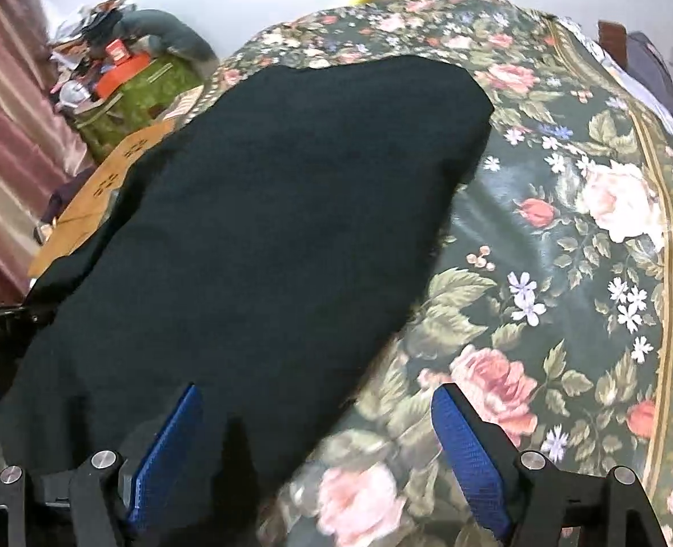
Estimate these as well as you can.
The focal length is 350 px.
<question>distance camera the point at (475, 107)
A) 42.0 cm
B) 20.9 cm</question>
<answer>B) 20.9 cm</answer>
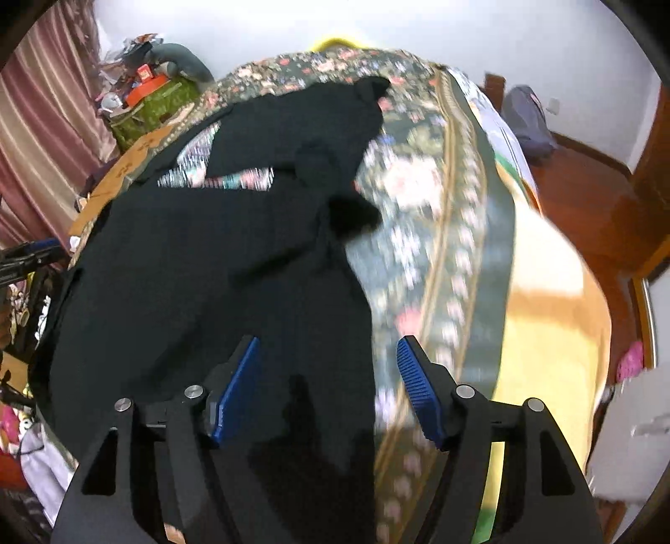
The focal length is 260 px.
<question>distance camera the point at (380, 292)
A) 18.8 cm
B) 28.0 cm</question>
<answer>A) 18.8 cm</answer>
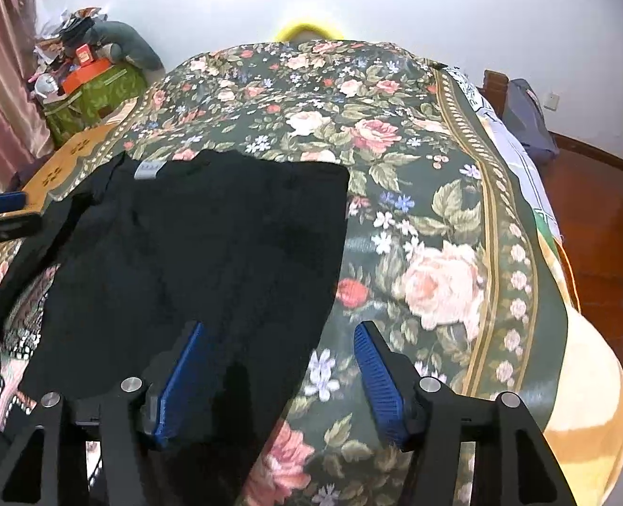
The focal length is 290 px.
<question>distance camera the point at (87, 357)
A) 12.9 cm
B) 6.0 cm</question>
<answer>A) 12.9 cm</answer>
